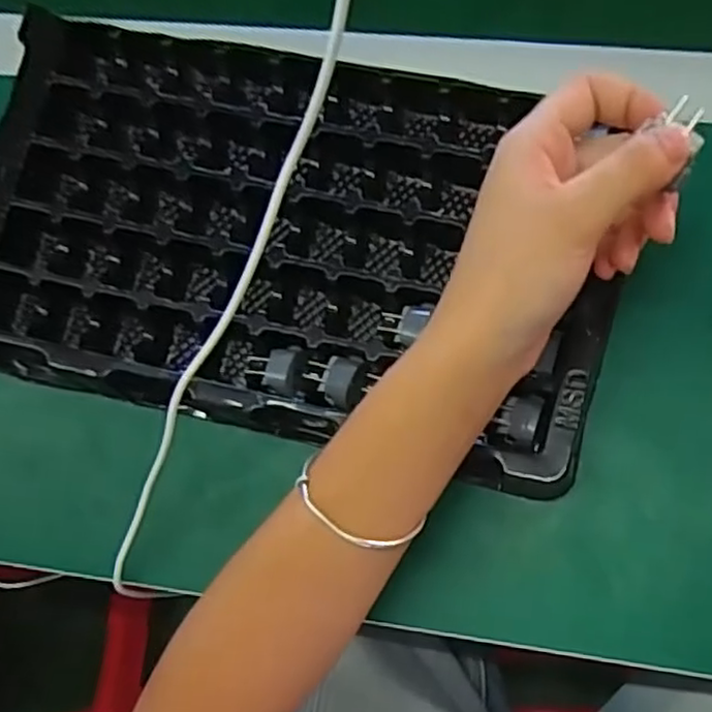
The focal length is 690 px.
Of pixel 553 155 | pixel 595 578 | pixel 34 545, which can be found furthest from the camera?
pixel 34 545

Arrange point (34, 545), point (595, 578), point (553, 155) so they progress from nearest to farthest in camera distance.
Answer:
point (553, 155) → point (595, 578) → point (34, 545)

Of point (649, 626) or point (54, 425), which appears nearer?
point (649, 626)

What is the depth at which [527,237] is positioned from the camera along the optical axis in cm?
26.7

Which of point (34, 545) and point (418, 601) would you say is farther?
point (34, 545)

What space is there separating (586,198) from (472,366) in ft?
0.249

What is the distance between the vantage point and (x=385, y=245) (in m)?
0.417

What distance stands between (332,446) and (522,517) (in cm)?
11.1

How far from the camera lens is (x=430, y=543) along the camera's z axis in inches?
13.64

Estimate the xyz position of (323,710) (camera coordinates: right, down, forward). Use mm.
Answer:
(-25, 259, 477)

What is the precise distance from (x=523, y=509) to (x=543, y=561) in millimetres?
29

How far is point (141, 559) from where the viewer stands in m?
0.394

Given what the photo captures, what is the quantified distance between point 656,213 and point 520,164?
2.55 inches

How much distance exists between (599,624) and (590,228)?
0.195m

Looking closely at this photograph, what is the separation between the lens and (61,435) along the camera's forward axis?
1.413ft

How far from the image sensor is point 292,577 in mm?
297

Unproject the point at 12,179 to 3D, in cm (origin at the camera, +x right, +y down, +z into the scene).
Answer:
(-18.5, -9.1, 46.1)

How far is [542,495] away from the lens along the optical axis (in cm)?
33.9

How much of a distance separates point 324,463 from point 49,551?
0.210m

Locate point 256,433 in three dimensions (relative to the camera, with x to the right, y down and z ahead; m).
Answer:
(-0.053, 0.047, 0.409)

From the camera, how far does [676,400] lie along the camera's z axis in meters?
0.336

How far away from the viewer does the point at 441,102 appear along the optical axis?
0.406 m
